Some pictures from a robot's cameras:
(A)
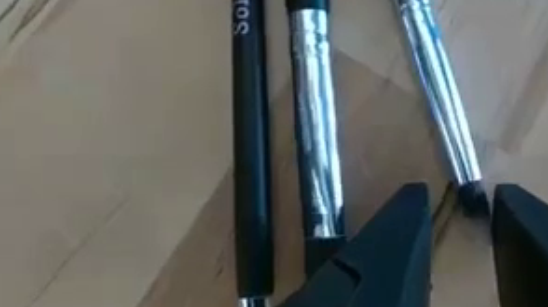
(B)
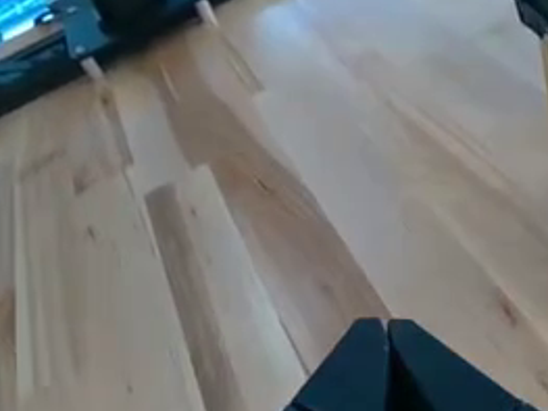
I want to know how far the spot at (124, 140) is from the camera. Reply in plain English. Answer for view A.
About 11.2 cm from the camera.

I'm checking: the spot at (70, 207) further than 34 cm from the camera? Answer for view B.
Yes

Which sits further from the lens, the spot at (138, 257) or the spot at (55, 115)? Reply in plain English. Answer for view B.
That would be the spot at (55, 115).

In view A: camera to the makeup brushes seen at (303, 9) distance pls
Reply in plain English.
It's about 10.6 cm away.

